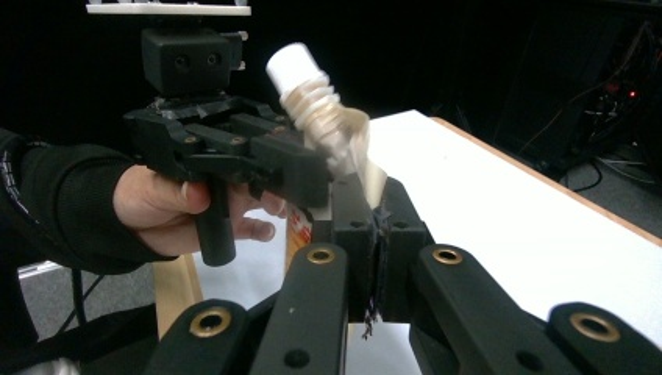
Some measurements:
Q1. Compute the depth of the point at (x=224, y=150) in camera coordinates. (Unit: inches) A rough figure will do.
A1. 6

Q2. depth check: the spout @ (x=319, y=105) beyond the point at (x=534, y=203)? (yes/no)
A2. no

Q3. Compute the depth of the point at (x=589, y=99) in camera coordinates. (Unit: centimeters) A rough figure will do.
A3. 135

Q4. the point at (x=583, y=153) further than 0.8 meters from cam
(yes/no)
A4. yes

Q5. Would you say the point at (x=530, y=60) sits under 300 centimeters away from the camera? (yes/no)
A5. yes

